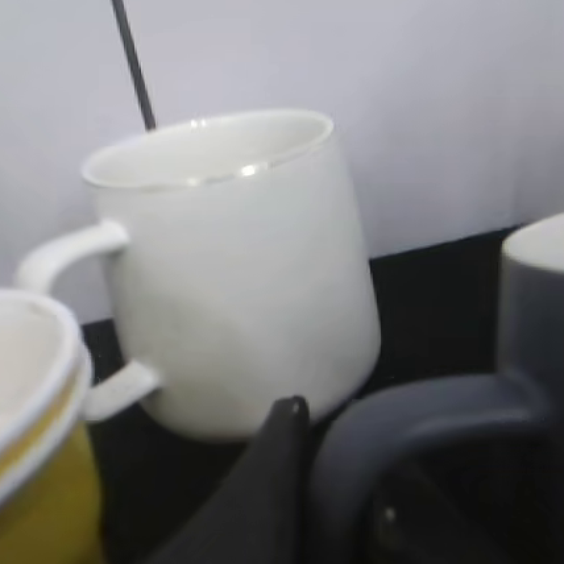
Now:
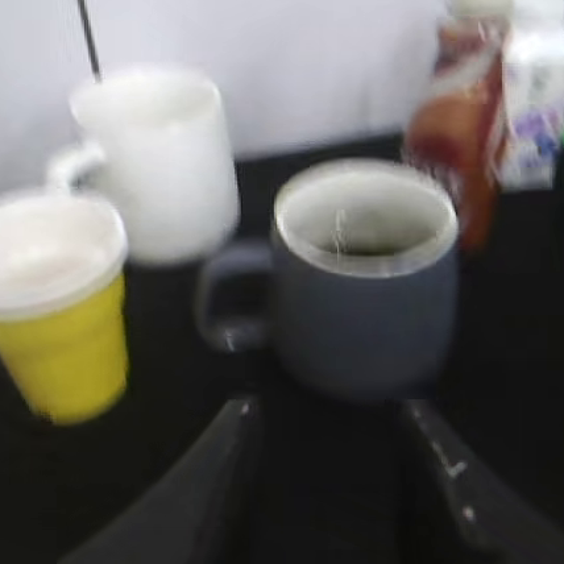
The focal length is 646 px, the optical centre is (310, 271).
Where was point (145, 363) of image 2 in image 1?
out of view
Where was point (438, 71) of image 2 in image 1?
out of view
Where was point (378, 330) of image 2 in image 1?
out of view
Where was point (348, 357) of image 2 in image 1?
out of view
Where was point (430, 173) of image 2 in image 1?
out of view
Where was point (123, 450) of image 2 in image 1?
out of view
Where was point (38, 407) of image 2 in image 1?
out of view
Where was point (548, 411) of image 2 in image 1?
out of view
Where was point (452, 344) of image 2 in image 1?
out of view
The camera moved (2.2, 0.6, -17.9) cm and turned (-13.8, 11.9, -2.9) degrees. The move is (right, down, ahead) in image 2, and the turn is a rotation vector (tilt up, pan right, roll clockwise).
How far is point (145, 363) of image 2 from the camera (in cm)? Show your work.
Same point in image 1: out of view, so can't triangulate
Depth by eye ≈ 31.6 cm
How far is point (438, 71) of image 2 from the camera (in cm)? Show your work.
Same point in image 1: out of view, so can't triangulate
Depth by eye ≈ 33.5 cm
